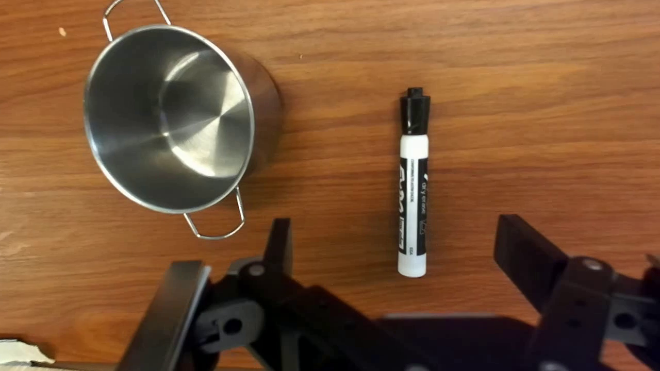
1. How wide is the marker from the gripper's point of view in mm? A rough figure will do.
about 19 millimeters
2. The silver pot and the marker: which is further from the camera?
the marker
3. Please tell me how long the marker is. (in mm) A rough figure will do.
about 133 millimeters
4. How far is the marker near column 414, row 196 to the silver pot near column 264, row 110 in mm? A rough figure will do.
about 115 millimeters
